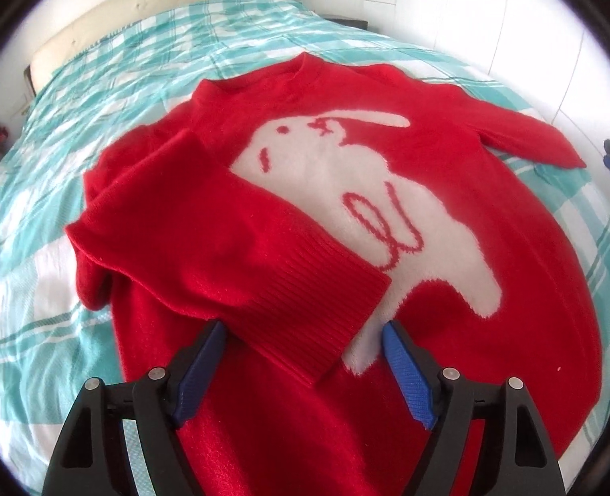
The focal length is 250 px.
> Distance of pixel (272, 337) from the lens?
10.2 cm.
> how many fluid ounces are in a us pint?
16 fluid ounces
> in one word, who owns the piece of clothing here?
unknown
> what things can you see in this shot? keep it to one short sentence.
a red sweater with a white rabbit on it, a teal and white checked bed cover, and two black gripper fingers with blue pads.
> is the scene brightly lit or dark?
brightly lit
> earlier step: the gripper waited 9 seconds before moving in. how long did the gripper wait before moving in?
9 seconds
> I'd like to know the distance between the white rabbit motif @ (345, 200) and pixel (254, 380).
11.3 cm.
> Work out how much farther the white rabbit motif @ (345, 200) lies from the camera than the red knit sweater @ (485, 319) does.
4.6 cm.
